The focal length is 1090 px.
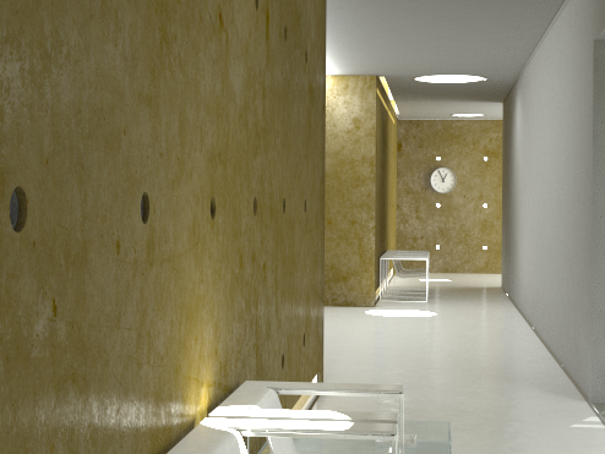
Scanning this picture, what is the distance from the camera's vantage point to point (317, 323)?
26.6ft

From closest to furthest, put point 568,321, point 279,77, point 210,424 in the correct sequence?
1. point 210,424
2. point 279,77
3. point 568,321

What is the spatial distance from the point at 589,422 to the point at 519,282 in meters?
7.83

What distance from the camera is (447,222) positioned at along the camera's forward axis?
2314 cm

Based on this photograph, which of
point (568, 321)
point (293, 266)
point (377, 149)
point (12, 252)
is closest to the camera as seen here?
point (12, 252)

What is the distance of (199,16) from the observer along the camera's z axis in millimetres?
4001

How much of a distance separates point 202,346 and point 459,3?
643cm

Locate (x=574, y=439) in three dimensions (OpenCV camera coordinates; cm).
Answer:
(171, 133, 680)

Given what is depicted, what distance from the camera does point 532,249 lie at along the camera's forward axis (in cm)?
1315

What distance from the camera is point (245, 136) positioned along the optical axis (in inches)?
197

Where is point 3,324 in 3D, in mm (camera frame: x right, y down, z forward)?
(-612, 200, 2239)

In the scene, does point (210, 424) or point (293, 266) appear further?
point (293, 266)

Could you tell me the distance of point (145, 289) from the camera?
3.32m

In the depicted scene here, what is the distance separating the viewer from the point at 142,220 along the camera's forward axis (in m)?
3.34

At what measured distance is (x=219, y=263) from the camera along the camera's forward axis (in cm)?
445

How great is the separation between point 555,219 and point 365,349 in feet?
7.50

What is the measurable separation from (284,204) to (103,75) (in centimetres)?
349

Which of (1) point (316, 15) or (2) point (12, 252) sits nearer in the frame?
(2) point (12, 252)

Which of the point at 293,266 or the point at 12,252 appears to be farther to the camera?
the point at 293,266

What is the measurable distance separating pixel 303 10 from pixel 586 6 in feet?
8.63

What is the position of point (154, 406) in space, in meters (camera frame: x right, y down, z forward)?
(-0.47, 0.57, 3.45)

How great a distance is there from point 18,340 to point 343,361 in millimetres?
7910

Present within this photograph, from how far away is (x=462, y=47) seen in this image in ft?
41.2
